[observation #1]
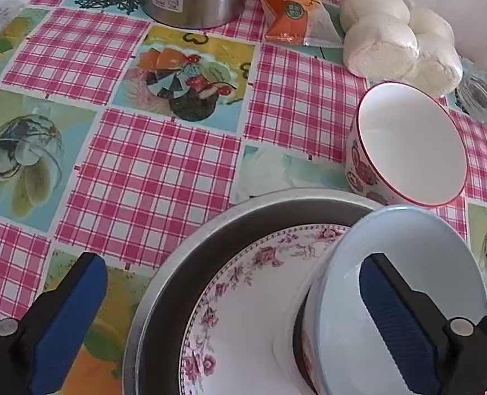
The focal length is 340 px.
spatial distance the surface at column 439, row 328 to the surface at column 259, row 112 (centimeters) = 25.5
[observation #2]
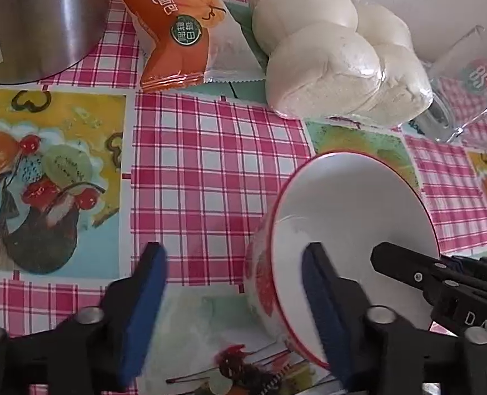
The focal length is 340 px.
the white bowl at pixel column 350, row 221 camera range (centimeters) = 20.8
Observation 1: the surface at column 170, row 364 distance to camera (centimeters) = 16.0
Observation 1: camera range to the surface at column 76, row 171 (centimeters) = 25.0
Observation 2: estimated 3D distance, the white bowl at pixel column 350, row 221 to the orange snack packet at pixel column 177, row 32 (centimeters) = 15.8
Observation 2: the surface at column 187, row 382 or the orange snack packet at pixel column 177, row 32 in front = surface at column 187, row 382
